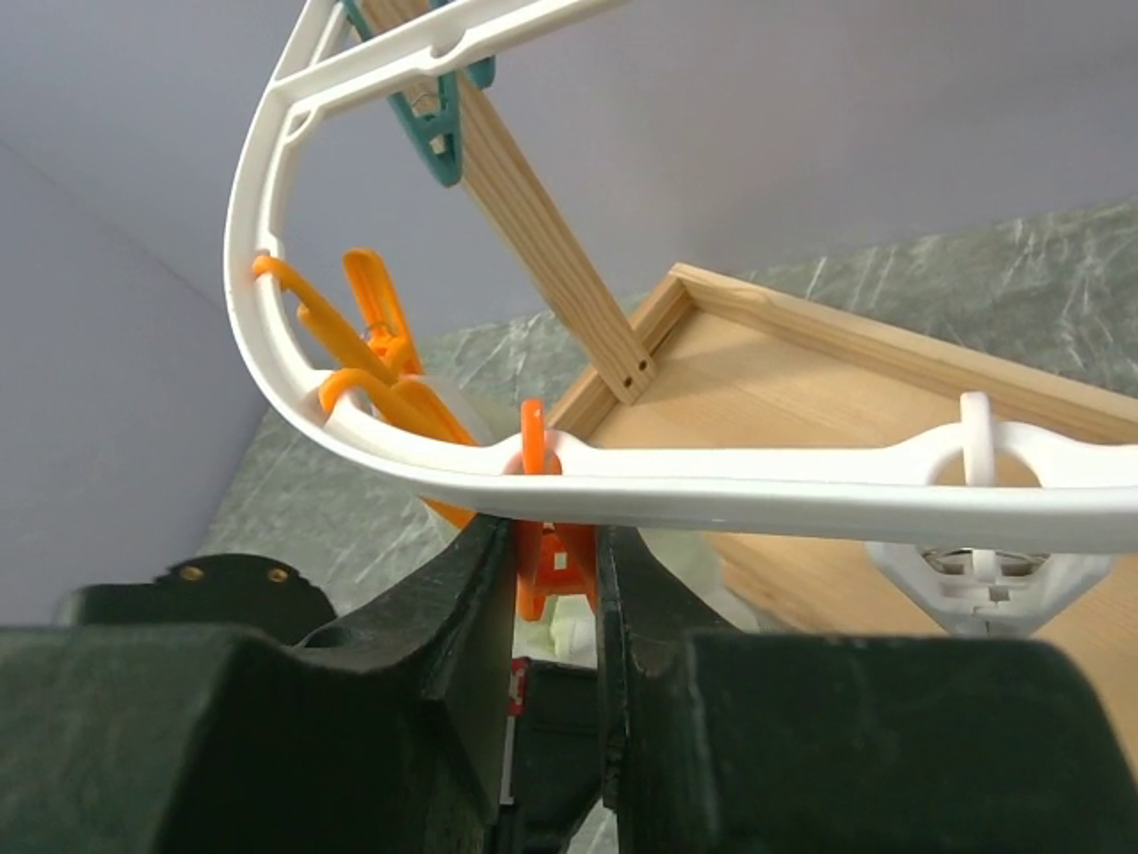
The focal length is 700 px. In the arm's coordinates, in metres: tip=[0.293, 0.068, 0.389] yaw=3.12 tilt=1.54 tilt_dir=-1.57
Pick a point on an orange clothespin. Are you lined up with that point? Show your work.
Orange clothespin: at (555, 552)
Going straight down, the gripper lands at: (875, 798)
Error right in the picture ≈ 0.002 m
Error up in the picture ≈ -0.012 m (as if seen from straight overhead; perspective puts the point's pixel above the landing spot)
Picture right, in the arm's axes = (cos(yaw), sin(yaw)) = (cos(3.12), sin(3.12)) = (-1.000, 0.022)
Picture up, in the arm's axes = (-sin(yaw), cos(yaw)) = (-0.022, -1.000)
Move = error right × picture right + error up × picture up = 0.002 × (-1.000, 0.022) + (-0.012) × (-0.022, -1.000) = (-0.002, 0.012) m
Target = tip + move = (0.293, 0.068) + (-0.002, 0.012) = (0.291, 0.080) m
Distance to move = √((-0.002)² + 0.012²) = 0.012 m
Lined up (within 0.02 m)? 0.012 < 0.02, so yes
